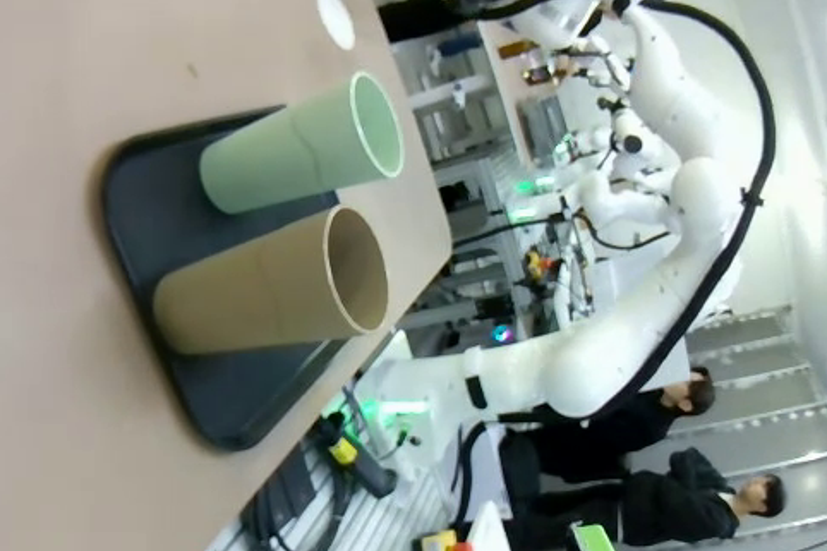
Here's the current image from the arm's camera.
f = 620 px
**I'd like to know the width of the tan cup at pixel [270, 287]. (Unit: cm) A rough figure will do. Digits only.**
7

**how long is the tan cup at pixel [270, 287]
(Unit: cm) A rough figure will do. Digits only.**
17

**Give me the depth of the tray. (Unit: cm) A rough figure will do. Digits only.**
43

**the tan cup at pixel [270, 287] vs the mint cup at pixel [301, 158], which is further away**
mint cup

